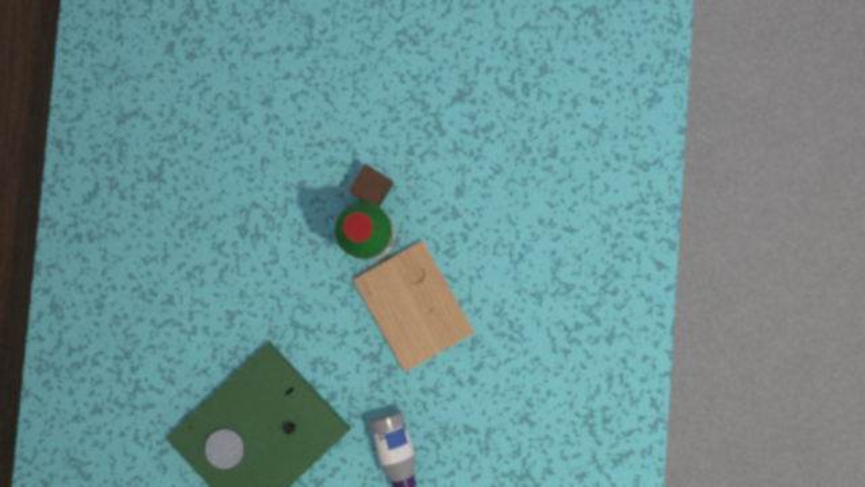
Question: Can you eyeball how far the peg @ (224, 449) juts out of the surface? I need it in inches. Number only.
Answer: 0.3

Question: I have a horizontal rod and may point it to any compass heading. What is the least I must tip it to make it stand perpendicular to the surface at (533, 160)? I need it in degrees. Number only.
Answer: 90

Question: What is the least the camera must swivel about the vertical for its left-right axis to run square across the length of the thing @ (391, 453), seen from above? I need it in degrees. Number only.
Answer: 15

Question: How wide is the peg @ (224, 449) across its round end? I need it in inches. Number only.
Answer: 1.9

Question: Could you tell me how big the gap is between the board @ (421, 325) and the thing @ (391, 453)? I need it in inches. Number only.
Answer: 1.9

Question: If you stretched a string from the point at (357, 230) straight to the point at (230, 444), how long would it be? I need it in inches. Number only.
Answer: 13.7

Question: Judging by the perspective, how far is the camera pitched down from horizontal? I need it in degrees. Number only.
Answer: 88

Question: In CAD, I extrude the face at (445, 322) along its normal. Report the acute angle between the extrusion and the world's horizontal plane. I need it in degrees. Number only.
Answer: 90

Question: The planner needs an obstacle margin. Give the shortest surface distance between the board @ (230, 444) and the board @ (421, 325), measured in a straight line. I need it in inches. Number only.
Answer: 3.9

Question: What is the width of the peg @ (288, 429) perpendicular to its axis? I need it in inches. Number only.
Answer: 0.5

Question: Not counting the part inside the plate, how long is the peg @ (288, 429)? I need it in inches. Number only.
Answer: 0.5

